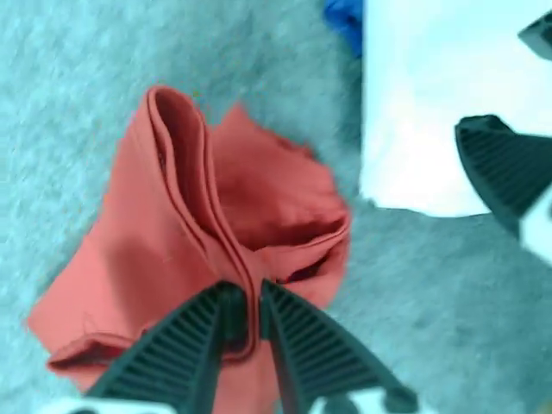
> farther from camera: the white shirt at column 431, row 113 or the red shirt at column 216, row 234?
The white shirt
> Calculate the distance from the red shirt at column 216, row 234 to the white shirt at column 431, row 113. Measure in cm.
Approximately 14.1 centimetres
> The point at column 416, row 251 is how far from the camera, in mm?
Approximately 216 millimetres
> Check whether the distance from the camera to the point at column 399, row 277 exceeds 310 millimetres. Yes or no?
No
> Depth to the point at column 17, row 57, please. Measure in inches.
Approximately 8.6 inches
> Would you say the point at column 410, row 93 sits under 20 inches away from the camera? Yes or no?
Yes
